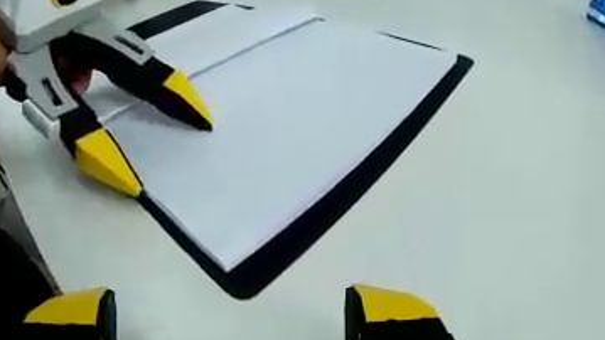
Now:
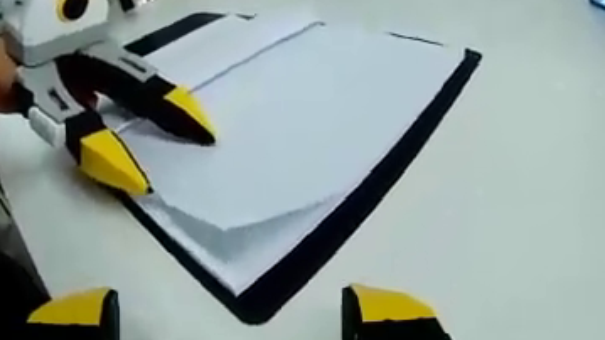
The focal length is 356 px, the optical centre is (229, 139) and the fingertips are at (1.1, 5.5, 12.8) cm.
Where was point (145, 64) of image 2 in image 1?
[143, 46]
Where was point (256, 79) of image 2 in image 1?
[255, 70]
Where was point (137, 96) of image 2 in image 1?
[135, 78]
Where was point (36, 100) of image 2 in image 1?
[28, 91]
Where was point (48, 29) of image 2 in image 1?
[41, 15]
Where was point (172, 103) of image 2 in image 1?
[170, 90]
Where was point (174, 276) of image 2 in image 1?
[169, 266]
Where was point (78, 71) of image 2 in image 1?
[74, 50]
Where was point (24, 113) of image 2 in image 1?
[17, 101]
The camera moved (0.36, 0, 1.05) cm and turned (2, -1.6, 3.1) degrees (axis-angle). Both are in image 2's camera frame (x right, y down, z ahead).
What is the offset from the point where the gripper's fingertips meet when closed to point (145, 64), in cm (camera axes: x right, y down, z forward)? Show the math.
Same point in image 1: (143, 46)
Lens distortion: small
With the camera's turn undone = (143, 46) rotated by (-2, 1.6, -3.1) degrees = (150, 64)
Disparity in x = 150 − 145 = 5 px, too small to triangulate
Depth ≈ 26.9 cm
Right of the camera ≈ -6.5 cm
Down from the camera ≈ -5.9 cm
From the fingertips = (right, down, depth) − fingertips = (-6.5, -5.9, 26.9) − (1.1, 5.5, 12.8) = (-7.6, -11.4, 14.1) cm
Between the fingers? no
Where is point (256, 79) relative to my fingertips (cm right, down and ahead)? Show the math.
Same point in image 1: (255, 70)
Lens distortion: small
With the camera's turn undone = (255, 70) rotated by (-2, 1.6, -3.1) degrees = (261, 81)
Disparity in x = 261 − 256 = 5 px, too small to triangulate
Depth ≈ 31.9 cm
Right of the camera = (x − centre x) × depth ÷ focal length = (256 − 229) × 31.9 ÷ 356 = 2.4 cm
Down from the camera = (y − centre y) × depth ÷ focal length = (79 − 139) × 31.9 ÷ 356 = -5.4 cm
From the fingertips = (right, down, depth) − fingertips = (2.4, -5.4, 31.9) − (1.1, 5.5, 12.8) = (1.3, -10.9, 19.1) cm
Between the fingers? no
